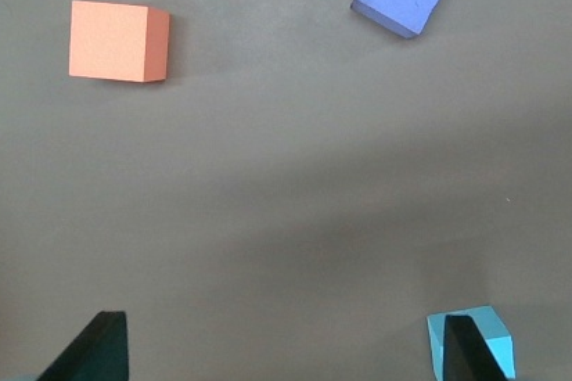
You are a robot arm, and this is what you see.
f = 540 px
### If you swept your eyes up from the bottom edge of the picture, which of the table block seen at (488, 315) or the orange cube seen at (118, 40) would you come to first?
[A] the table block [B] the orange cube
A

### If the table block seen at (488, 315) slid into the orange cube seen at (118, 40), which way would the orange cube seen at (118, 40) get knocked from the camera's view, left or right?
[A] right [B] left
B

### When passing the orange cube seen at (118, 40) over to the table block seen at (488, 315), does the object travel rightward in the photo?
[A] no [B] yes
B

